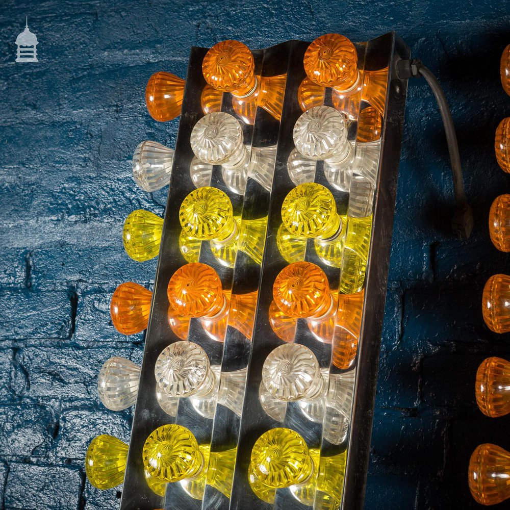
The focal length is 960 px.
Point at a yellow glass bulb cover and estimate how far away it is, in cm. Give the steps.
Position in the image: (281, 458)
Endpoints: (255, 442), (310, 476)
Size in the image = sqrt((310 - 255)^2 + (476 - 442)^2) = 65 px
Physical size ≈ 6.4 cm
Distance = focal length * physical size / size in the image = 960 * 6.4 / 65 = 94.5 cm
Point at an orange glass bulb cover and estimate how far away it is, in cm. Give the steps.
Position in the image: (130, 308)
Endpoints: (127, 334), (133, 282)
Size in the image = sqrt((133 - 127)^2 + (334 - 282)^2) = 52 px
Physical size ≈ 6.0 cm
Distance = focal length * physical size / size in the image = 960 * 6.0 / 52 = 110.8 cm
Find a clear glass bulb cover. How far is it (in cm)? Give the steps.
Position in the image: (183, 370)
Endpoints: (156, 361), (214, 379)
Size in the image = sqrt((214 - 156)^2 + (379 - 361)^2) = 61 px
Physical size ≈ 6.4 cm
Distance = focal length * physical size / size in the image = 960 * 6.4 / 61 = 100.7 cm
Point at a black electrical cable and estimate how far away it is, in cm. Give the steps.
Position in the image: (452, 143)
Endpoints: (416, 58), (468, 236)
Size in the image = sqrt((468 - 416)^2 + (236 - 58)^2) = 185 px
Physical size ≈ 21.8 cm
Distance = focal length * physical size / size in the image = 960 * 21.8 / 185 = 113.1 cm
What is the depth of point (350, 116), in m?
1.06
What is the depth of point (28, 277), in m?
1.40
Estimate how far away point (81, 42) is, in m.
1.46
